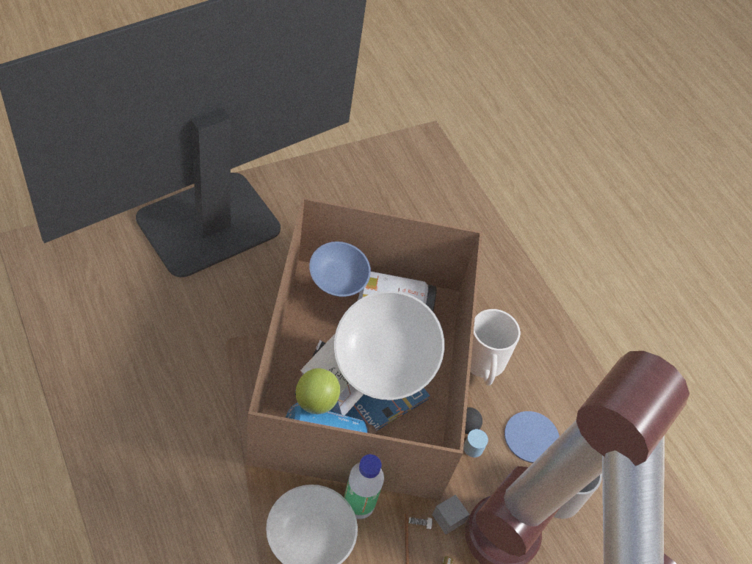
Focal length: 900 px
lens-to-pixel (681, 429) distance: 2.56 m.
depth of the bowl at (311, 526): 1.33 m.
lens-to-monitor at (180, 119) distance: 1.38 m.
the mug at (493, 335) depth: 1.55 m.
estimated depth of pixel (700, 291): 2.86 m.
measured depth of pixel (223, 190): 1.53 m.
